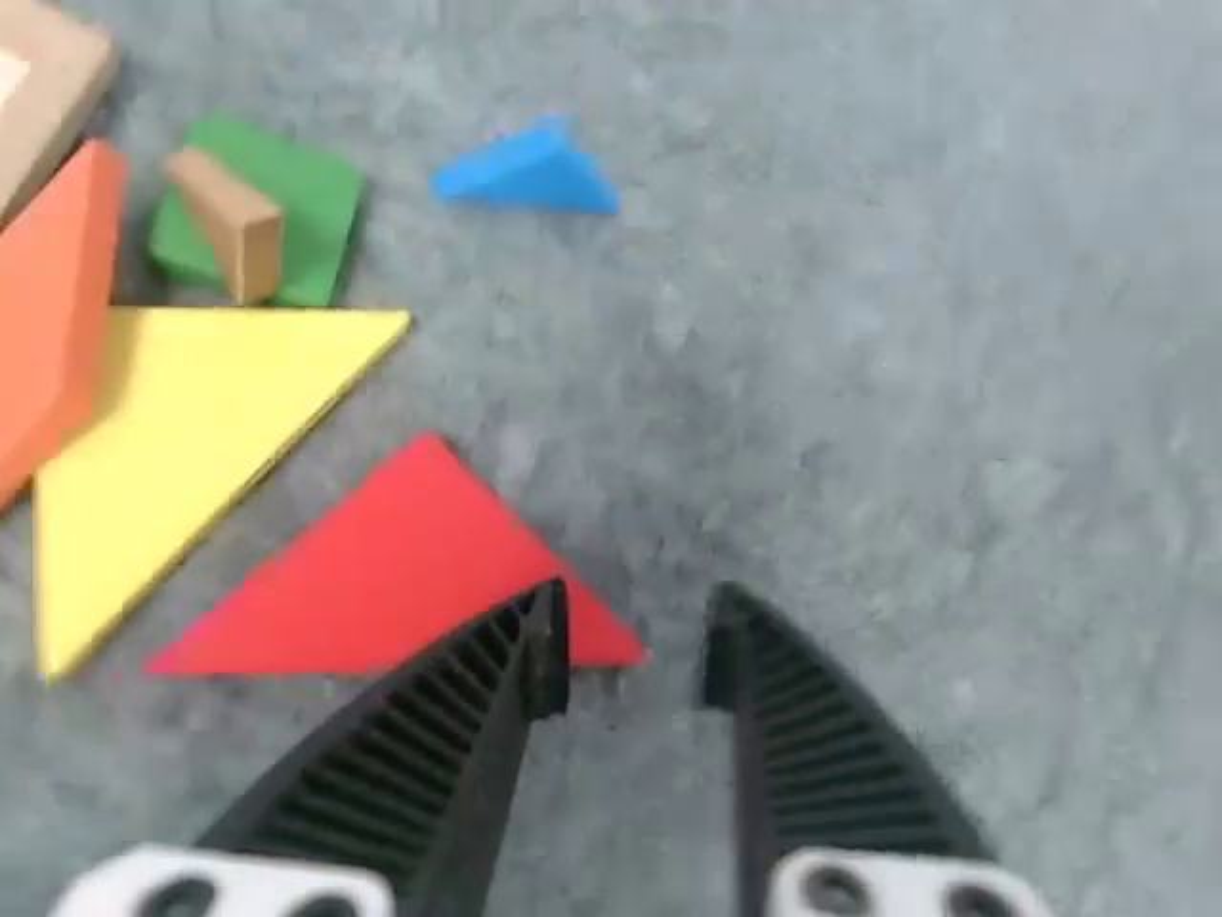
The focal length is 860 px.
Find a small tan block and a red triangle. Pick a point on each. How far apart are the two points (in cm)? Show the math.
Small tan block: pixel (226, 218), depth ≈ 16.1 cm
Red triangle: pixel (403, 575), depth ≈ 17.4 cm
Difference in the image plane ≈ 7.4 cm
Depth difference = 17.4 - 16.1 = 1.3 cm
Total distance = sqrt(difference in the image plane^2 + depth difference^2) = sqrt(7.4^2 + 1.3^2) = 7.5 cm
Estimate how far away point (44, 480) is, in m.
0.156
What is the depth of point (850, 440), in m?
0.235
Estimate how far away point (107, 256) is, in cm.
16.0
